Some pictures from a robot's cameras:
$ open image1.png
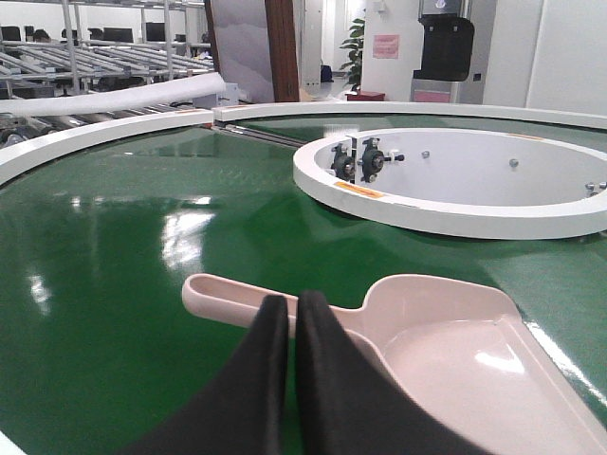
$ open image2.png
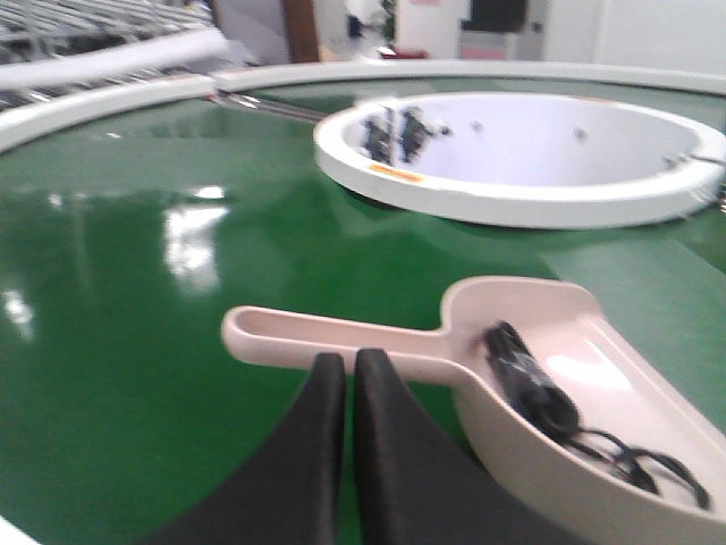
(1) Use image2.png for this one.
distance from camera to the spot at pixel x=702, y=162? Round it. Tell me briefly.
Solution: The depth is 70 cm.
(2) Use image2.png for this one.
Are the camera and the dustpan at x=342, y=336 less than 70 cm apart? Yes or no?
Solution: yes
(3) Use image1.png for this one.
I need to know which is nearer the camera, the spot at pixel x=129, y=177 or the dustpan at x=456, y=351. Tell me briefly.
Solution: I'd say the dustpan at x=456, y=351.
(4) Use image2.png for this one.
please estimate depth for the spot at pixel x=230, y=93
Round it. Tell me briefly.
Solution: Its depth is about 135 cm.
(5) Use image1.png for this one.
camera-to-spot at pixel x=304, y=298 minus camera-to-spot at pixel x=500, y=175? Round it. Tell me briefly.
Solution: I'd say -97 cm.
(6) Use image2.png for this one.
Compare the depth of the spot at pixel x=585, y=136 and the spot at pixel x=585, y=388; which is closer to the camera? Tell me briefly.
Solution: The spot at pixel x=585, y=388 is closer to the camera.
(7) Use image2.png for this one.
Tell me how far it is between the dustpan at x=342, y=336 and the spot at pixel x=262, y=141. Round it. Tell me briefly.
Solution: About 71 cm.
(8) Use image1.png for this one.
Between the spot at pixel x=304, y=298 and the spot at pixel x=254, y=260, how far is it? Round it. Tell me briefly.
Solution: Best guess: 44 cm.
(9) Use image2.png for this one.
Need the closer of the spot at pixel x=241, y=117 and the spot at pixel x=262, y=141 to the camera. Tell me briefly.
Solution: The spot at pixel x=262, y=141, it seems.
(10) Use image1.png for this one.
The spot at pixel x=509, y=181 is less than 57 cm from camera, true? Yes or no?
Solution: no
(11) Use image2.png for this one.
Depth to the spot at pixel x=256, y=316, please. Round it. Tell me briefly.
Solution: About 28 cm from the camera.
